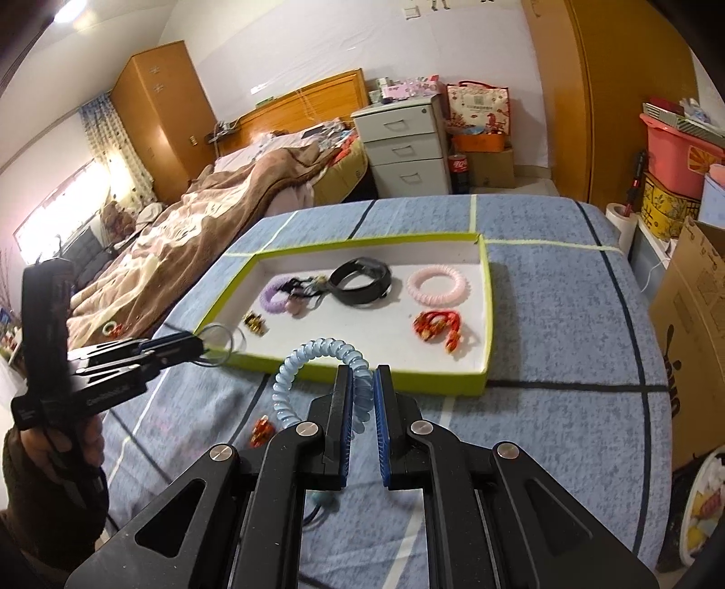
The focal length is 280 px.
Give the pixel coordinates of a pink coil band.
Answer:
(438,284)

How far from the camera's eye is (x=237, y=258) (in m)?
0.43

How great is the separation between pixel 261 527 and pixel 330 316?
0.23m

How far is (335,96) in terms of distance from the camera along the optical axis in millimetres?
1386

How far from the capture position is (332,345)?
0.14 m

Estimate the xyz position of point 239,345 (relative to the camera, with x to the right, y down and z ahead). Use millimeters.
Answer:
(-127, 43, 273)

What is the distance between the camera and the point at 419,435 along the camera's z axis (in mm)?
71

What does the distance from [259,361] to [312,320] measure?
7.0 cm

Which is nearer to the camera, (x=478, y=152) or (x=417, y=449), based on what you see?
(x=417, y=449)

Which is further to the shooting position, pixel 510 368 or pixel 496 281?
pixel 496 281

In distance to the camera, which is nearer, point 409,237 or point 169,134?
point 409,237

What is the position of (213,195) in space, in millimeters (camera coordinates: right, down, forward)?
(-785, -581, 1263)

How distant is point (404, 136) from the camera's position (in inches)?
44.63

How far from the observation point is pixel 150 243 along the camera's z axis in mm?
1110

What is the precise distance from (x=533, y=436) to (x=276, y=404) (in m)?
0.15

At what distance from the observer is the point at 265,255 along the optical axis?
34.3 centimetres

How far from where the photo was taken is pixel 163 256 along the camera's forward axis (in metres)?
0.73

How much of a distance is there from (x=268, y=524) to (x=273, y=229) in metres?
0.48

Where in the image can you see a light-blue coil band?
(313, 363)
